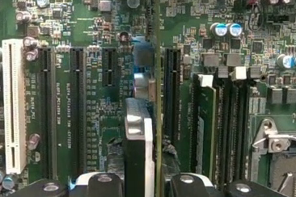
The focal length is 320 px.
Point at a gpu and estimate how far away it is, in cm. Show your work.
Pixel: (140, 161)
Edge pixels: (124, 169), (154, 169)
Size in pixels = 154 − 124 = 30 px
True size ≈ 1.2 cm
Distance = focal length × true size ÷ size in pixels = 320 × 1.2 ÷ 30 = 12.8 cm
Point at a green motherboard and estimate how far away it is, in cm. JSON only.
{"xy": [68, 19], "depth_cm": 20.8}
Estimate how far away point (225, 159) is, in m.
0.216
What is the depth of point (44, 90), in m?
0.208
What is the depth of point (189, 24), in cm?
21.0
